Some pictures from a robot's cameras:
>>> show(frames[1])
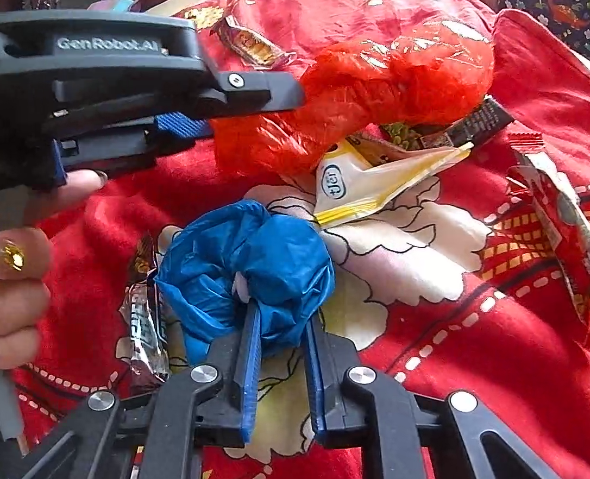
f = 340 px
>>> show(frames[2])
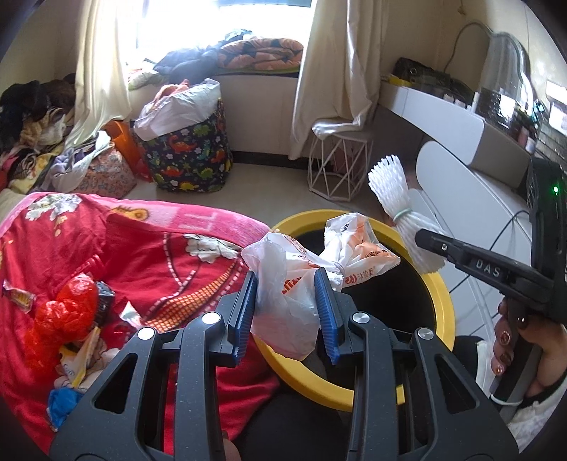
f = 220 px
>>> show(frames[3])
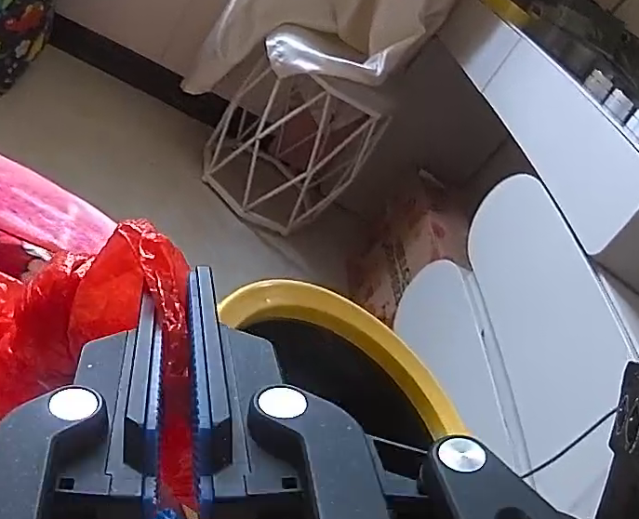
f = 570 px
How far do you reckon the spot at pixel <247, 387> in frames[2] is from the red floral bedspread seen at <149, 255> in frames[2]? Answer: 20.5 centimeters
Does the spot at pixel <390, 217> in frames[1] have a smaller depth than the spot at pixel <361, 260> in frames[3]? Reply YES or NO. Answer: YES
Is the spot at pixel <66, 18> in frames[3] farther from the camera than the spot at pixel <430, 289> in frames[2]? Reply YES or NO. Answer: YES
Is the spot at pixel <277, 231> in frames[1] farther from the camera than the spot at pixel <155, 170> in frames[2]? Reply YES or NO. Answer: NO
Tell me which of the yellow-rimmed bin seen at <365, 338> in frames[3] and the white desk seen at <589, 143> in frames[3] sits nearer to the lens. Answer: the yellow-rimmed bin
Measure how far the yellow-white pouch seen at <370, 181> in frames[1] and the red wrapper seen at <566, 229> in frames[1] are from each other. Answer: 8.8 centimeters
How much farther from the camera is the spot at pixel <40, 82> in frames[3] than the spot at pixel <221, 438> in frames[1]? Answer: 117.8 centimeters
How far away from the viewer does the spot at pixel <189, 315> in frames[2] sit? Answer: 20.4 centimeters
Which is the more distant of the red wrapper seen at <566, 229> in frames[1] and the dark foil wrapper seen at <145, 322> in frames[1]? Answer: the dark foil wrapper
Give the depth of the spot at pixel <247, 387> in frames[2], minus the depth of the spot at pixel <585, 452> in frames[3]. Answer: -39.3 centimeters
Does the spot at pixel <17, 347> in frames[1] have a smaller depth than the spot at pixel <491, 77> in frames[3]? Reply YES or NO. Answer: YES
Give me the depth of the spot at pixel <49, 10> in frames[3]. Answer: 111.6 centimeters
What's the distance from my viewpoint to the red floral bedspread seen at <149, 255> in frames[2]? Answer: 25.3 centimeters
